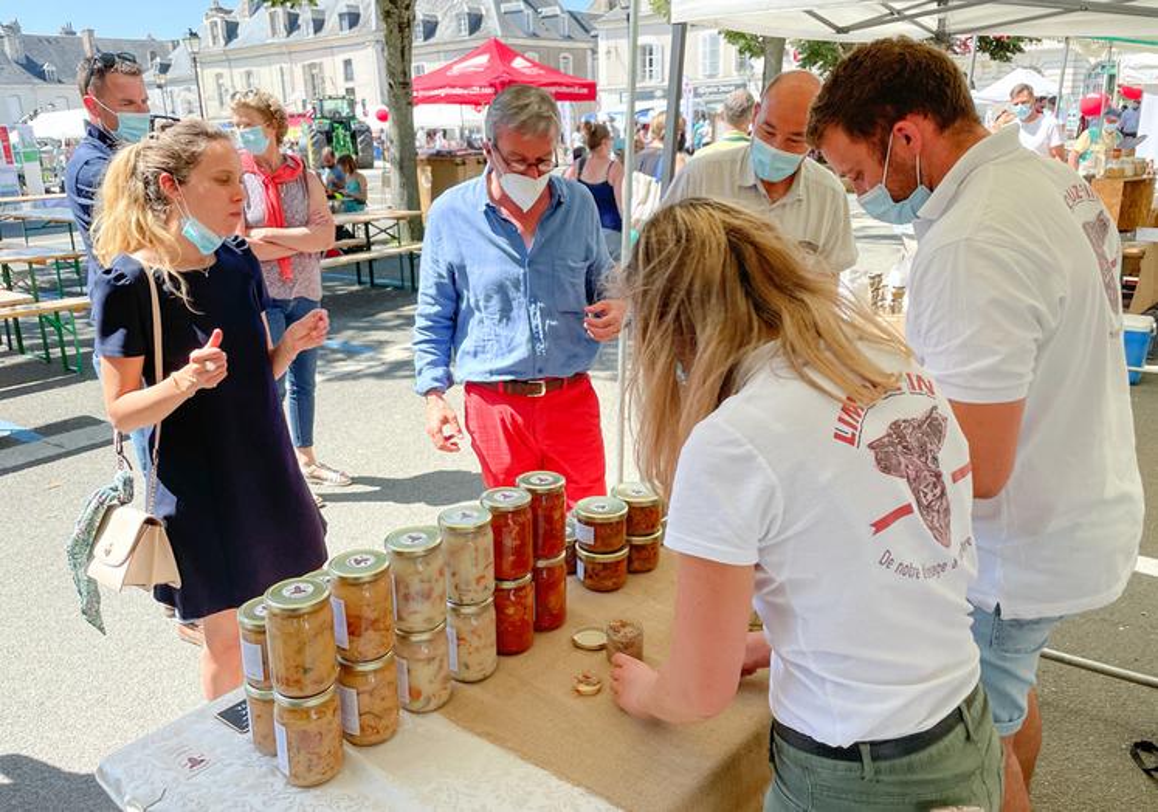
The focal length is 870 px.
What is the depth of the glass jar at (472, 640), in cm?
148.3
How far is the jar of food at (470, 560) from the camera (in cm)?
146.6
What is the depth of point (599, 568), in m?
1.810
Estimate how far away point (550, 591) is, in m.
1.661
